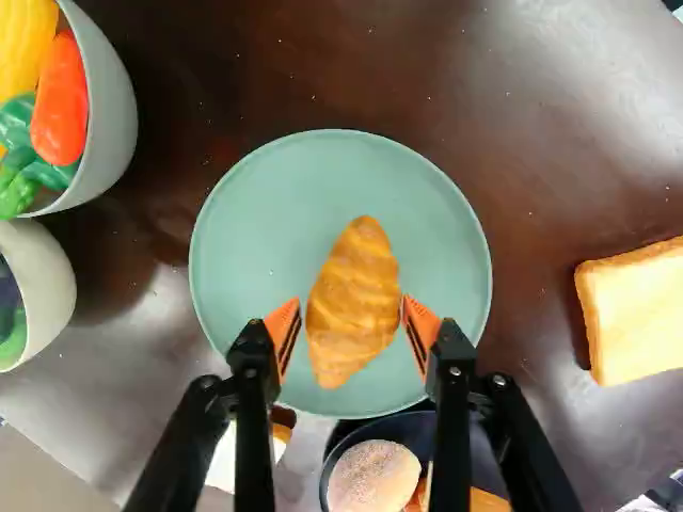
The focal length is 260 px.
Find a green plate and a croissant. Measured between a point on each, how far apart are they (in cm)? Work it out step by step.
Green plate: pixel (252, 212), depth: about 20.7 cm
Croissant: pixel (356, 287), depth: about 16.2 cm
Offset across the image: about 10.2 cm
Depth offset = 20.7 - 16.2 = 4.5 cm
Total distance = sqrt(offset across the image^2 + depth offset^2) = sqrt(10.2^2 + 4.5^2) = 11.1 cm
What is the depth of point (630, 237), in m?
0.20
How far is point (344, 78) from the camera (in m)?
0.19
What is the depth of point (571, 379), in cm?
23.3
